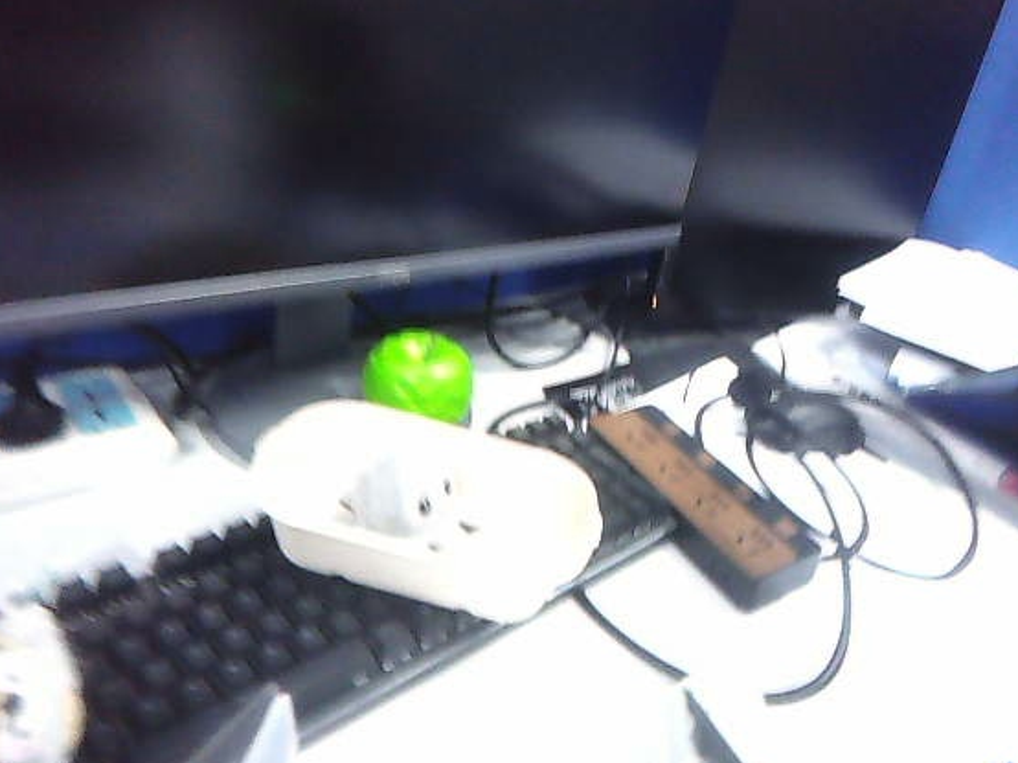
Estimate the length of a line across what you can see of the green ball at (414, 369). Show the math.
Actual size ≈ 7.6 cm
Endpoints: (369, 357), (472, 385)
Apparent size = sqrt((472 - 369)^2 + (385 - 357)^2) = 107 px
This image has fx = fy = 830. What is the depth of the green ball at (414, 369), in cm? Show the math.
Depth = focal length * actual size / apparent size = 830 * 7.6 / 107 = 59.0 cm
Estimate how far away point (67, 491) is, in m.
0.529
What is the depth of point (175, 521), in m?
0.529
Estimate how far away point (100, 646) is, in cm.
39.6
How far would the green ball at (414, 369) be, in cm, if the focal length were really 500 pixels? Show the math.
Depth = focal length * actual size / apparent size = 500 * 7.6 / 107 = 35.5 cm
